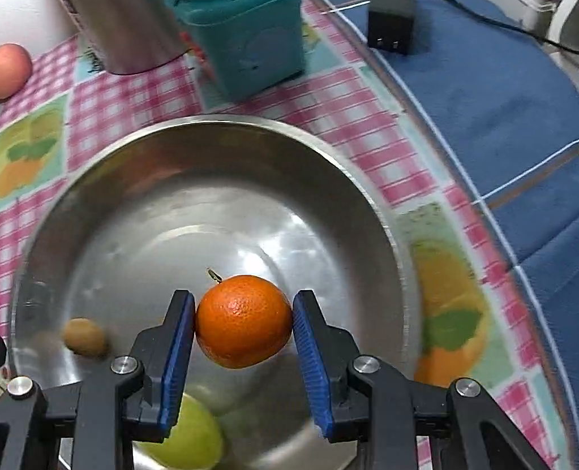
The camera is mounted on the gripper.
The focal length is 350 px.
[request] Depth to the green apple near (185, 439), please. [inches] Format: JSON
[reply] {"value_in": 5.1}
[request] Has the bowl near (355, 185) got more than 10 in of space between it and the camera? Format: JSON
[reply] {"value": false}
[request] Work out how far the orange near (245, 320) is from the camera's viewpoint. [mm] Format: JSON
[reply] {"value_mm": 110}
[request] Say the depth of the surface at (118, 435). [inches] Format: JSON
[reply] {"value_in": 2.0}
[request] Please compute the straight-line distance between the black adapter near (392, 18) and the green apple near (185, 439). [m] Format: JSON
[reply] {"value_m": 0.300}
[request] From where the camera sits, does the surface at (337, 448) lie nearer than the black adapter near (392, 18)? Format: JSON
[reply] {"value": true}
